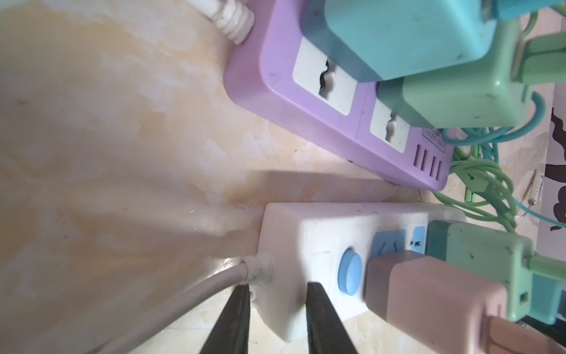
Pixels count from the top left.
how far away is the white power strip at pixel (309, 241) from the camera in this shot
0.099 metres
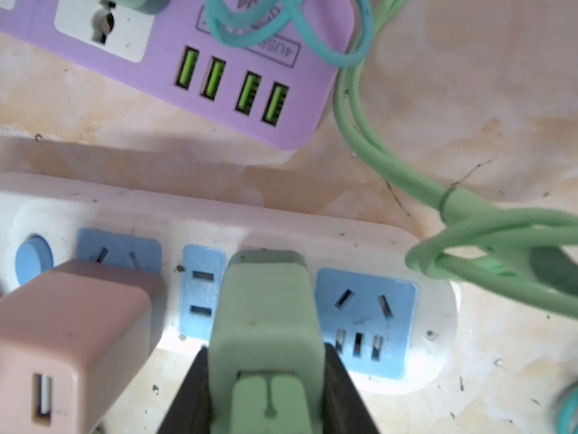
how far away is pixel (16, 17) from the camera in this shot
0.103 metres
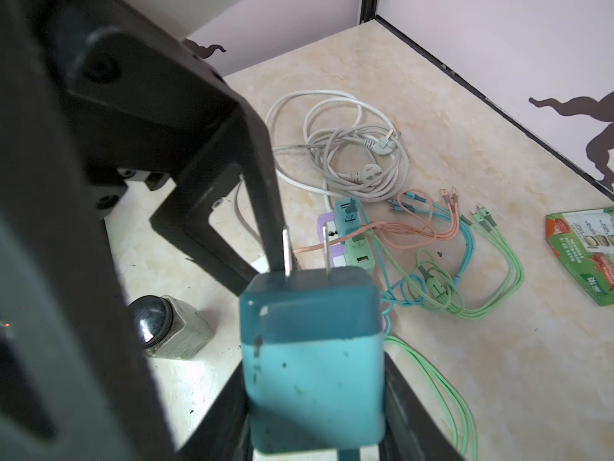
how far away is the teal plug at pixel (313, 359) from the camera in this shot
0.072 metres
